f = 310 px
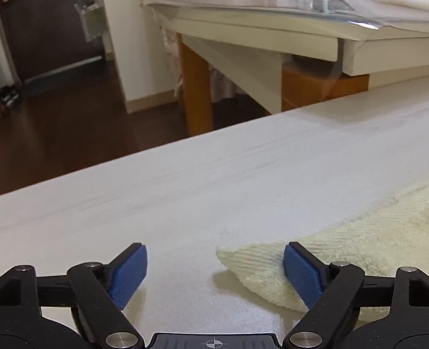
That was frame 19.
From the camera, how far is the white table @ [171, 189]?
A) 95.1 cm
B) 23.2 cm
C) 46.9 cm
B)
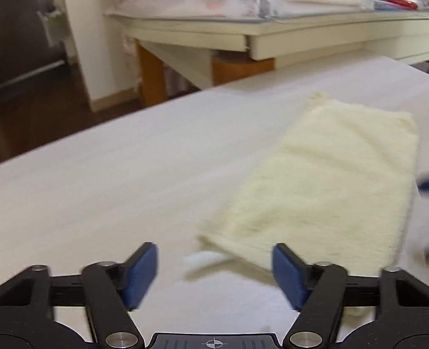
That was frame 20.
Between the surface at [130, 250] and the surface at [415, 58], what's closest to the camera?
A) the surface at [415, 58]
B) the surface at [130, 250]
B)
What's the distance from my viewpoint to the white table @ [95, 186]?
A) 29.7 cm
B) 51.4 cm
A)
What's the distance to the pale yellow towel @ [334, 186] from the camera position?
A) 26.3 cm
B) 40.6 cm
A)
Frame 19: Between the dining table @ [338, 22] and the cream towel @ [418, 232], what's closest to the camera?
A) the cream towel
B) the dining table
A)
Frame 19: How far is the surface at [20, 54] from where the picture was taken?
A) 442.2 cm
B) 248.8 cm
B)
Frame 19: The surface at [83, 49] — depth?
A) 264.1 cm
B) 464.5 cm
A)
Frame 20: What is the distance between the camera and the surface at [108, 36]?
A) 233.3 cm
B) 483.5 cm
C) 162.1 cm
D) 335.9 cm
C)
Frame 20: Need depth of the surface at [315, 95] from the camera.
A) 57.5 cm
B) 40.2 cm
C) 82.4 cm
B)
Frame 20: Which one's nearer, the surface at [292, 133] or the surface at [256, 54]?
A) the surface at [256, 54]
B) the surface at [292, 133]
B)
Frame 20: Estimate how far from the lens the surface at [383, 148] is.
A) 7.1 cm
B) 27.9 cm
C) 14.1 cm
B)
